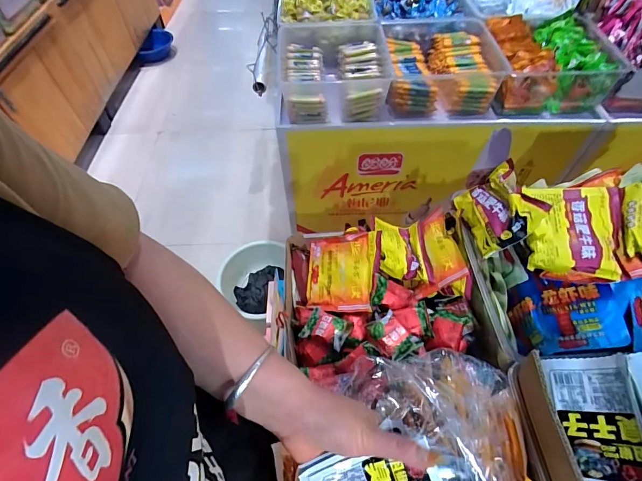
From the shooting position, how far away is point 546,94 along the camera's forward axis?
36.67 inches

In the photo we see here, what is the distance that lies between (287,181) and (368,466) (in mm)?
909

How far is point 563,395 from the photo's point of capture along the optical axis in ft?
1.190

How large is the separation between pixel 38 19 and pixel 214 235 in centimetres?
115.8

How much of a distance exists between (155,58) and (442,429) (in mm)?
2467

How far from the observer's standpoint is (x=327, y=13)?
115.7cm

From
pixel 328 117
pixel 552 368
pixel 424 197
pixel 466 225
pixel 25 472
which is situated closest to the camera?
pixel 25 472

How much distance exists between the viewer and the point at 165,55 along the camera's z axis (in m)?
2.204

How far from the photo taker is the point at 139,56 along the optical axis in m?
2.218

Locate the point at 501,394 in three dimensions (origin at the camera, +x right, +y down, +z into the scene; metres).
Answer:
(0.224, 0.192, 0.450)

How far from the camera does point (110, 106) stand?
2.052 m

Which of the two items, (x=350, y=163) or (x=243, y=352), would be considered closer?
(x=243, y=352)

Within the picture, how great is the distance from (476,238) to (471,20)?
2.719 ft

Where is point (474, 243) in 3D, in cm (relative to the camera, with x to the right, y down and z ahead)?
(22.8, 0.5, 53.9)

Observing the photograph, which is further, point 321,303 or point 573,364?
point 321,303

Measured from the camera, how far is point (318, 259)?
0.635m

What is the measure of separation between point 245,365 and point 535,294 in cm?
41.1

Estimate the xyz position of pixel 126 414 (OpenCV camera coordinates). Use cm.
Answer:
(-9.6, 8.6, 17.9)

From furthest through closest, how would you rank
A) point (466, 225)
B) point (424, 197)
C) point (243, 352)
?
point (424, 197) → point (466, 225) → point (243, 352)

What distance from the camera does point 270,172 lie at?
1.923 m

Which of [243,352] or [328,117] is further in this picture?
[328,117]

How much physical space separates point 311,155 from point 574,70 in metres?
0.695

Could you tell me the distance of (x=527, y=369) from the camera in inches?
17.15
